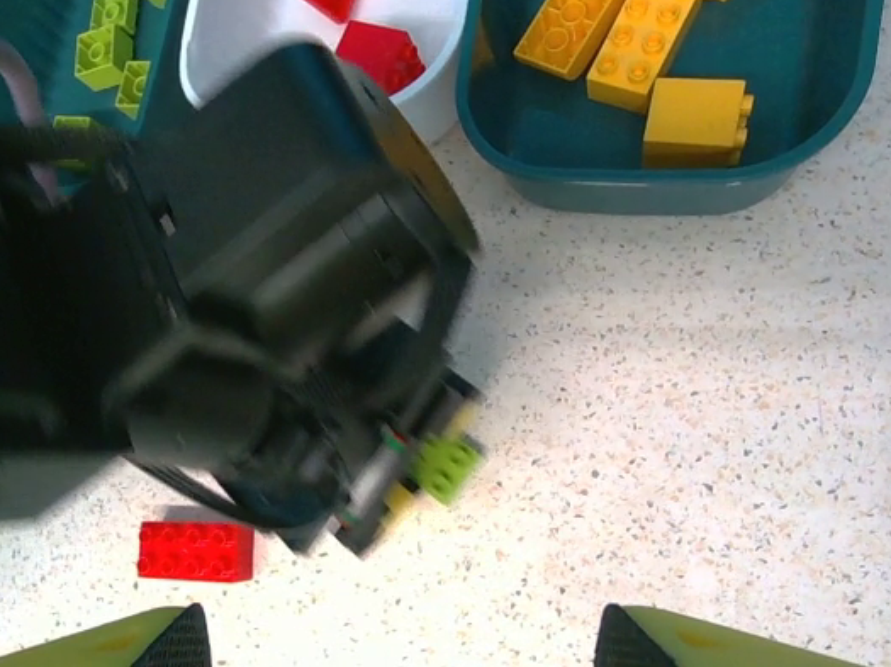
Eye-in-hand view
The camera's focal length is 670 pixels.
Question: Suppose the planner mirrors the frame horizontally. Which side, right or left, holds the white tub seen at (x=238, y=16)?
Answer: right

Question: For the red lego brick seen at (x=214, y=554) to be deleted by the crop, which half of the frame should be trimmed off, right or left?
Answer: left

Question: If you push the red lego brick seen at (x=214, y=554) sideways from its left side, as seen from the camera, does it move away from the gripper or toward the gripper?
Answer: toward the gripper

